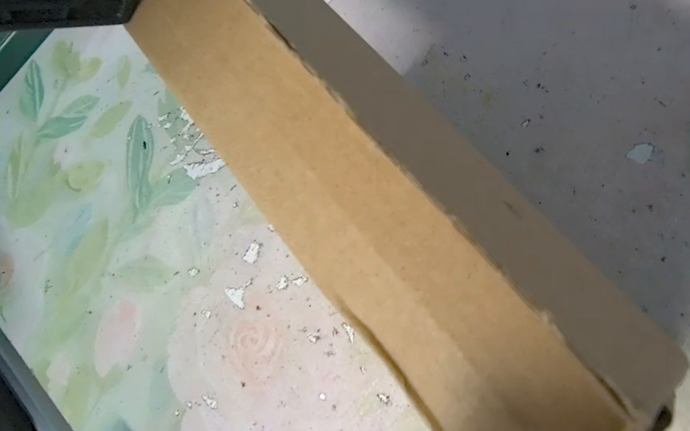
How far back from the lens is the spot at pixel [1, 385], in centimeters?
41.7 centimeters

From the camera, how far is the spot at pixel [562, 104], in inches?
10.2 inches

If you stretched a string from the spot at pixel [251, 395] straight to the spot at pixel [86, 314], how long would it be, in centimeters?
13.7 centimeters

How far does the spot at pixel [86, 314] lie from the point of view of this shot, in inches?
15.8 inches

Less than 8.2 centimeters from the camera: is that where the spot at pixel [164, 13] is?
no

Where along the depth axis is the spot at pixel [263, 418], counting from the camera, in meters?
0.319 meters

